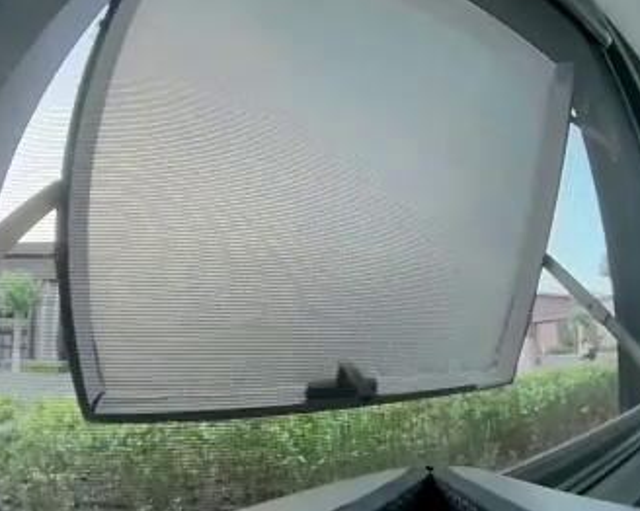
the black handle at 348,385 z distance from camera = 455 mm
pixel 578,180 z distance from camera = 453 mm
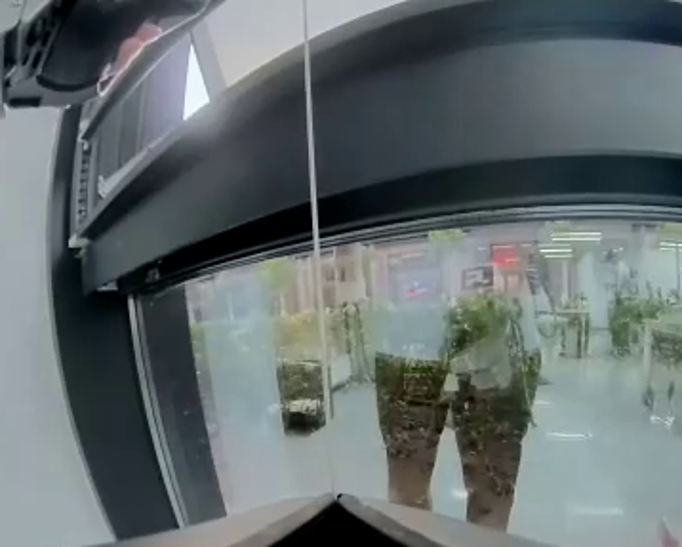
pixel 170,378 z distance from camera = 430 mm
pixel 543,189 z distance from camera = 146 mm
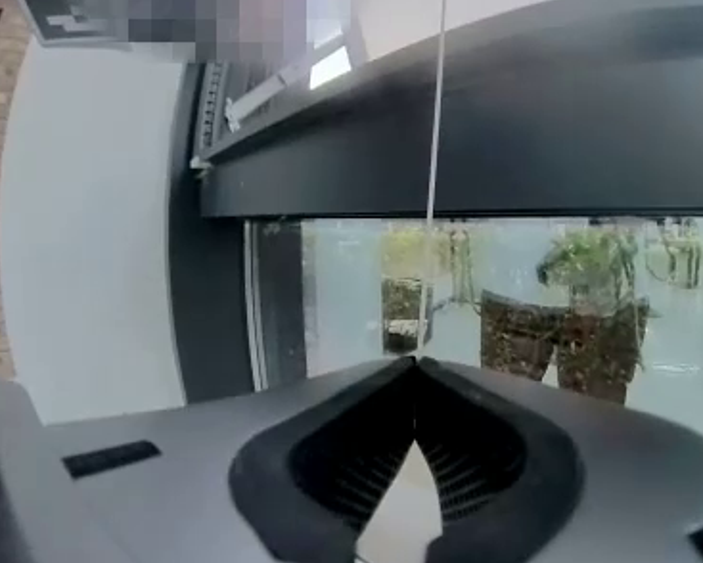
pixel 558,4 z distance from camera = 61 mm
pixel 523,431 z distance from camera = 60 mm
